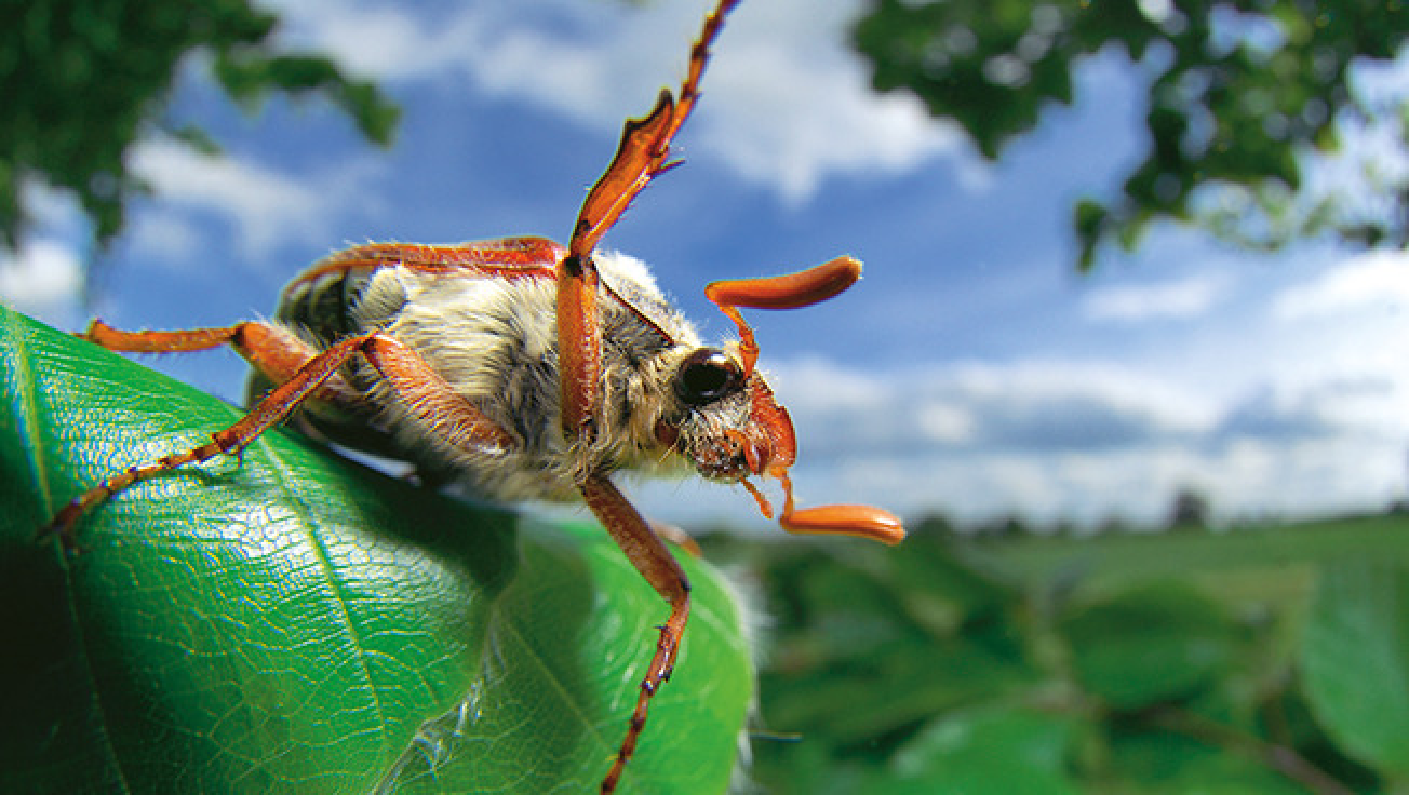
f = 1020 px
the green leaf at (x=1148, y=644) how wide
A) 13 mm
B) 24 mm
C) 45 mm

C

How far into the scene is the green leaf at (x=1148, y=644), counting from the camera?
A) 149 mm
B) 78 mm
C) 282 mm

C

